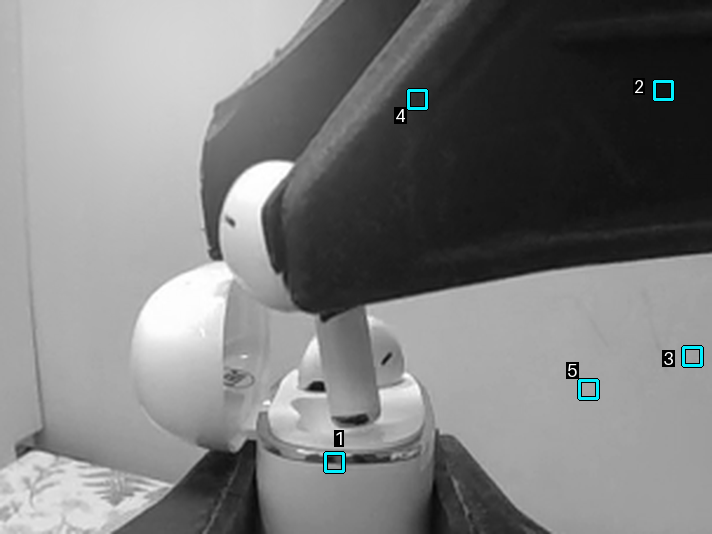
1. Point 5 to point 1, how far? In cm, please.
64.6 cm
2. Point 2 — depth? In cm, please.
9.5 cm
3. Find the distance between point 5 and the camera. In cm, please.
72.7 cm
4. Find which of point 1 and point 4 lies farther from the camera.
Point 1
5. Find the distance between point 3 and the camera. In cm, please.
69.4 cm
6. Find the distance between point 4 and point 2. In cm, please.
2.7 cm
